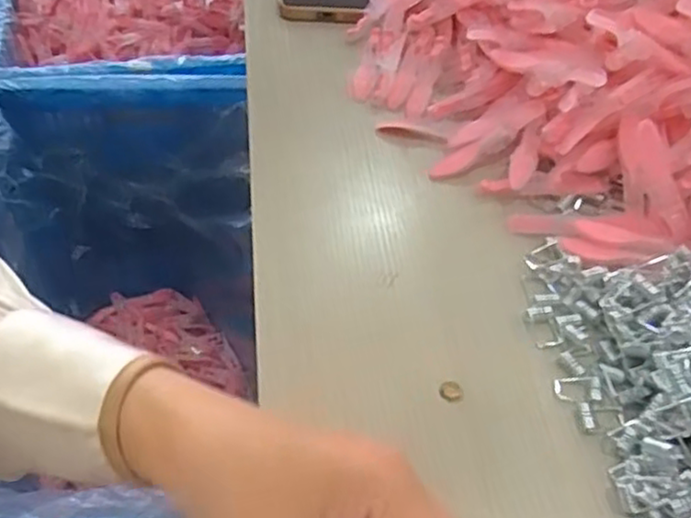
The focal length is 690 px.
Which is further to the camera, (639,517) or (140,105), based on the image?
(140,105)

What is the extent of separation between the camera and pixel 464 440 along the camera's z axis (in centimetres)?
34.8

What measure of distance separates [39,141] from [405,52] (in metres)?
0.709

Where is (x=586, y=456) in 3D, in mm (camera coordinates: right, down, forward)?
(114, 94, 331)

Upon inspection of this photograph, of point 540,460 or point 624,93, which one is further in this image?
point 624,93

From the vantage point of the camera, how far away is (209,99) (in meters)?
1.011

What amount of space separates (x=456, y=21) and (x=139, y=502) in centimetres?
50.6

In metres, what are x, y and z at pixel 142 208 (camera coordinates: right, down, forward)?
(-0.324, -0.079, 1.097)

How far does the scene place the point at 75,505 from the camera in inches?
25.30

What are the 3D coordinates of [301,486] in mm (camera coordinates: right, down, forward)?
(-14, 74, 223)

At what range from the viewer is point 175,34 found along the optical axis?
44.42 inches

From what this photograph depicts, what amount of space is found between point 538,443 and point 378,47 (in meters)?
0.305

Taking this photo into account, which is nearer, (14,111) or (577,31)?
(577,31)

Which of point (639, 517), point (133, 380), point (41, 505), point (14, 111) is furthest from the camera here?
point (14, 111)

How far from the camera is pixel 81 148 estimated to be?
102.5cm

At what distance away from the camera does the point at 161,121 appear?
1017 millimetres

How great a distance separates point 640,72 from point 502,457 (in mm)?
248

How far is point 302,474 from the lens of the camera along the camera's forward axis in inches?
8.84

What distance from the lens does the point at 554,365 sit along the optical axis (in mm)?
362

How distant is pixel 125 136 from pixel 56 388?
82.1cm

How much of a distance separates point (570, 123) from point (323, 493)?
29.3 centimetres

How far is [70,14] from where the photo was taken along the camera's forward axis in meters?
1.090

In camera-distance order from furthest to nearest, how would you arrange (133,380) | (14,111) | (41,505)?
(14,111)
(41,505)
(133,380)
